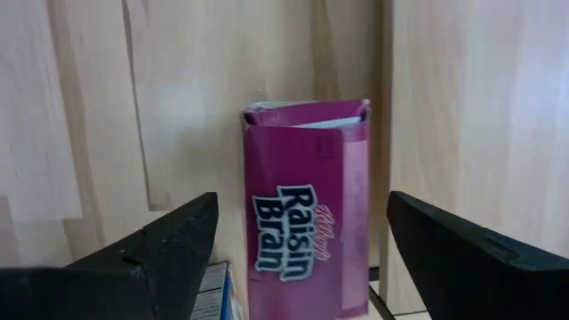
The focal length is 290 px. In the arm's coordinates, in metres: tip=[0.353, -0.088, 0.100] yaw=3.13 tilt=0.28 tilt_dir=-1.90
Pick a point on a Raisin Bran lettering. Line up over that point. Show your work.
Raisin Bran lettering: pixel (285, 213)
Going straight down, the gripper lands at: (310, 207)
Error right in the picture: about -0.011 m
Error up in the picture: about 0.005 m (measured parallel to the ground, though from here the point appears below the landing spot)
Picture right, in the arm's axes = (cos(yaw), sin(yaw)) = (cos(3.13), sin(3.13)) = (-1.000, 0.012)
Picture up, in the arm's axes = (-sin(yaw), cos(yaw)) = (-0.012, -1.000)
Move = error right * picture right + error up * picture up = -0.011 * (-1.000, 0.012) + 0.005 * (-0.012, -1.000) = (0.011, -0.005) m
Goal = tip + move = (0.353, -0.088) + (0.011, -0.005) = (0.364, -0.093) m
Distance to move = sqrt(0.011^2 + (-0.005)^2) = 0.012 m
Lined up before moving (within 0.02 m)? 0.012 < 0.02, so yes
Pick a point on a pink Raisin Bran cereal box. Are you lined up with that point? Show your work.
Pink Raisin Bran cereal box: pixel (307, 164)
Going straight down, the gripper lands at: (310, 207)
Error right in the picture: about -0.005 m
Error up in the picture: about 0.019 m
Picture right, in the arm's axes = (cos(yaw), sin(yaw)) = (cos(3.13), sin(3.13)) = (-1.000, 0.012)
Picture up, in the arm's axes = (-sin(yaw), cos(yaw)) = (-0.012, -1.000)
Move = error right * picture right + error up * picture up = -0.005 * (-1.000, 0.012) + 0.019 * (-0.012, -1.000) = (0.005, -0.019) m
Goal = tip + move = (0.353, -0.088) + (0.005, -0.019) = (0.358, -0.107) m
Distance to move = sqrt(0.005^2 + (-0.019)^2) = 0.01965 m
Lined up (within 0.02 m)? 0.01965 < 0.02, so yes
